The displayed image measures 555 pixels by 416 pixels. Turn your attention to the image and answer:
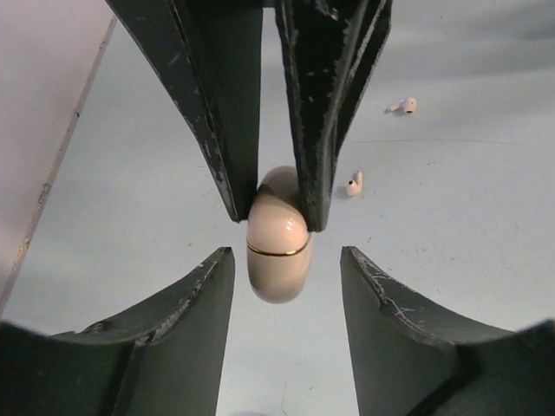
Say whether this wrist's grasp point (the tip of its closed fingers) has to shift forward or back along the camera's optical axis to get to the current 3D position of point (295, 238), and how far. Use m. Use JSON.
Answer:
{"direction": "back", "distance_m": 0.026}

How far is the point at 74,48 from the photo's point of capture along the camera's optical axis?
604 mm

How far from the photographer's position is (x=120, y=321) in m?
0.08

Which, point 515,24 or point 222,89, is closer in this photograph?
point 222,89

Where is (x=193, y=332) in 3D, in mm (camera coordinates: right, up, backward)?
(-20, -29, -88)

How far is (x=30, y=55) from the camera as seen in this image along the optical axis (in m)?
0.54

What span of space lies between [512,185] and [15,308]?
61.9cm

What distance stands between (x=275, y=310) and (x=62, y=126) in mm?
454

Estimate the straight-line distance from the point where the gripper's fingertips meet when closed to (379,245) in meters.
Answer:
0.27

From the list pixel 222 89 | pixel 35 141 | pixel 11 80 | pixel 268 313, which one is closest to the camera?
pixel 222 89

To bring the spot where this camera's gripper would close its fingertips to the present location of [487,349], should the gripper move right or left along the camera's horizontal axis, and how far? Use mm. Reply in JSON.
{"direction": "right", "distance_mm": 21}

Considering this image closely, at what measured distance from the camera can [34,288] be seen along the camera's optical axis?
0.50 metres

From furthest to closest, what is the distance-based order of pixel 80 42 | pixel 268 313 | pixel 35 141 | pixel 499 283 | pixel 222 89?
pixel 80 42 > pixel 35 141 > pixel 268 313 > pixel 499 283 > pixel 222 89

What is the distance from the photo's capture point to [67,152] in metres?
0.57

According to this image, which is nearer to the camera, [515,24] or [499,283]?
[499,283]

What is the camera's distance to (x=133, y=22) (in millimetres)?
89

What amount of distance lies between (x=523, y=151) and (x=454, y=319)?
1.273 ft

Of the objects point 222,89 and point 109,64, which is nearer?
point 222,89

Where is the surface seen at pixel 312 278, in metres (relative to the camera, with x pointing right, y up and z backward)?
(0.038, -0.076, -0.401)

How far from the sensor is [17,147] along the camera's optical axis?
20.93 inches

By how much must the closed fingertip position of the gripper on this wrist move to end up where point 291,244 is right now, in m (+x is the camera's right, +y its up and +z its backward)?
(0.001, 0.007, 0.026)

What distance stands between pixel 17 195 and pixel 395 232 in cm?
51.4

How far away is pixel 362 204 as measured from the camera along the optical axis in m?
0.41

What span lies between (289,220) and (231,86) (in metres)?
0.05

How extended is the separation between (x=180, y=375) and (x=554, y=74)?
498 millimetres

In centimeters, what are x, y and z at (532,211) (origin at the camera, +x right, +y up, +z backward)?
(25.5, -0.4, -36.1)

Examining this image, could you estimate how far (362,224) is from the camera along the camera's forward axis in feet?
1.33
